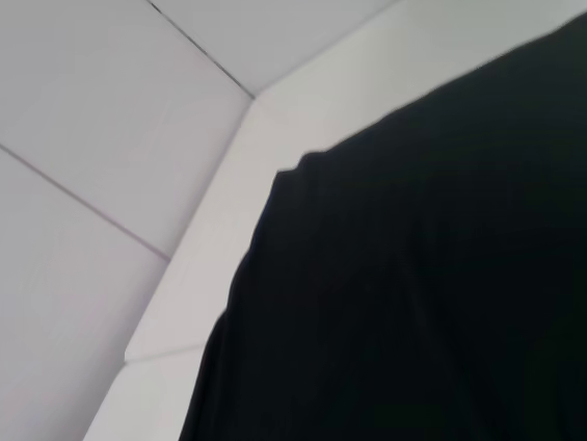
Comparing the shirt located at (x=443, y=275) with the spot at (x=381, y=249), the nearer to the camera is the shirt located at (x=443, y=275).
Measured in 3D, the distance from the shirt located at (x=443, y=275) to the spot at (x=381, y=249) is 9.9 centimetres.
For the spot at (x=197, y=16) versus the spot at (x=4, y=159), closer to the camera is the spot at (x=4, y=159).
Of the spot at (x=376, y=10) and the spot at (x=515, y=363), the more distant from the viewpoint is the spot at (x=376, y=10).
